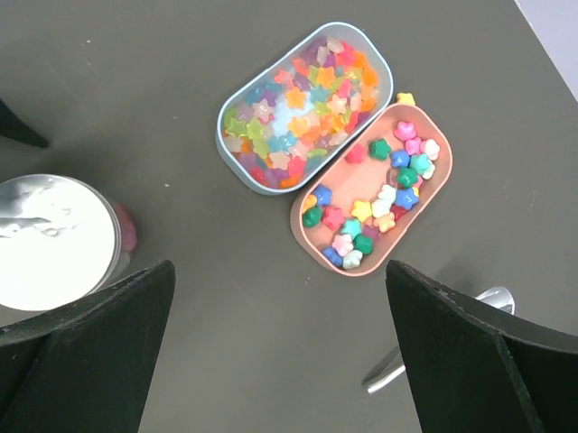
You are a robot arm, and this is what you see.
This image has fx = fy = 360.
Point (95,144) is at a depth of 12.5 inches.
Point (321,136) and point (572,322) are 16.9 inches apart.
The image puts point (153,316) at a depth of 4.9 inches.
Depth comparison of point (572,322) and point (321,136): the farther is point (572,322).
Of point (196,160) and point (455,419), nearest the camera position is point (455,419).
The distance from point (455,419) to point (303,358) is 11.5 inches.
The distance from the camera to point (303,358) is 14.3 inches.
